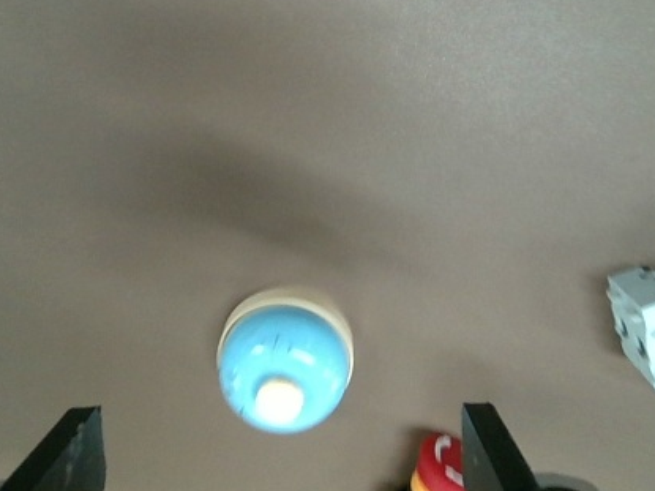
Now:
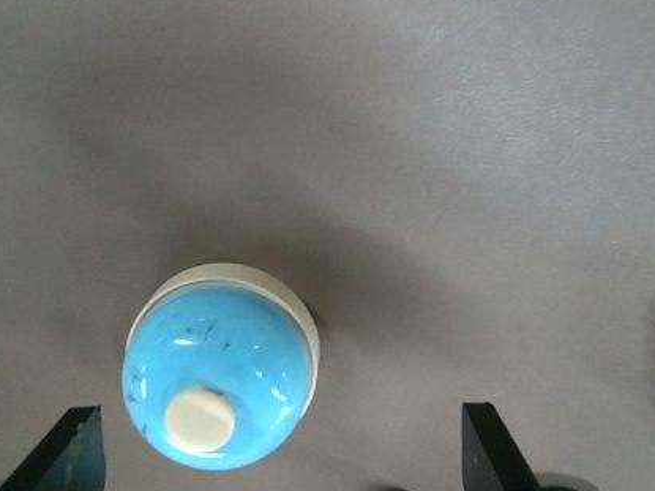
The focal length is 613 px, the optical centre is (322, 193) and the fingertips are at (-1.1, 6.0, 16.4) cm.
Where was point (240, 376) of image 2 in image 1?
[301, 368]
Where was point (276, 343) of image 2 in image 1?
[323, 341]
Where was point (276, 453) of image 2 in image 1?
[332, 415]
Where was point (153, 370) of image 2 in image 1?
[242, 371]
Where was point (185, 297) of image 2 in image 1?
[256, 319]
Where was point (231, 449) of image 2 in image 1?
[301, 418]
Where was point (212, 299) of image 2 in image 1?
[274, 318]
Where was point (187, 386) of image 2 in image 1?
[266, 380]
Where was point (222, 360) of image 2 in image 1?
[287, 360]
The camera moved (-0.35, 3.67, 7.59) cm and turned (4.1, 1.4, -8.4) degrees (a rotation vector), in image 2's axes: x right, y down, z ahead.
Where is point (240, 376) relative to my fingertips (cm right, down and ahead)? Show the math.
In image 1: (301, 368)
Lens distortion: small
Corrected for the turn = (301, 368) rotated by (-4.1, -1.4, 8.4) degrees = (256, 410)
Shift in y = 410 - 376 = 34 px
Pixels from centre = 410 - 193 = 217 px
Depth = (focal length × move down - pixels from centre × move ahead) / shift = (613 × 3.67 - 217 × 7.59) / 34 = (2249.71 - 1647.03) / 34 = 602.68 / 34 = 17.7 cm
Right of the camera = (x - centre x) × depth / focal length = (240 - 322) × 17.7 / 613 = -2.4 cm
Down from the camera = (y - centre y) × depth / focal length = (376 - 193) × 17.7 / 613 = 5.3 cm
From the fingertips = (right, down, depth) - fingertips = (-2.4, 5.3, 17.7) - (-1.1, 6.0, 16.4) = (-1.3, -0.7, 1.3) cm
Between the fingers? maybe
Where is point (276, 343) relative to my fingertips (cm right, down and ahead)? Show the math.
In image 1: (323, 341)
Lens distortion: small
Corrected for the turn = (323, 341) rotated by (-4.1, -1.4, 8.4) degrees = (283, 386)
Shift in y = 386 - 343 = 43 px
Pixels from centre = 386 - 193 = 193 px
Depth = (focal length × move down - pixels from centre × move ahead) / shift = (613 × 3.67 - 193 × 7.59) / 43 = (2249.71 - 1464.87) / 43 = 784.84 / 43 = 18.3 cm
Right of the camera = (x - centre x) × depth / focal length = (276 - 322) × 18.3 / 613 = -1.4 cm
Down from the camera = (y - centre y) × depth / focal length = (343 - 193) × 18.3 / 613 = 4.5 cm
From the fingertips = (right, down, depth) - fingertips = (-1.4, 4.5, 18.3) - (-1.1, 6.0, 16.4) = (-0.3, -1.5, 1.9) cm
Between the fingers? no
